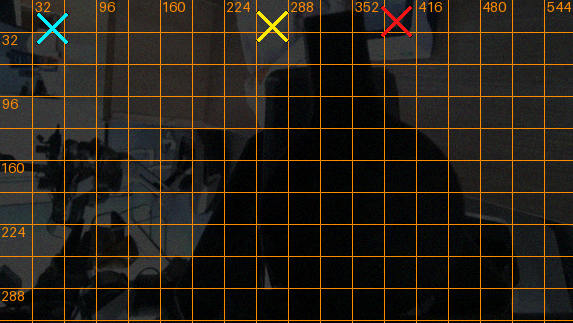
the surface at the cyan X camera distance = 155.4 centimeters
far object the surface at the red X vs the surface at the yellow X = the surface at the yellow X
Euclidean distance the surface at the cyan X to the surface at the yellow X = 154.4 centimeters
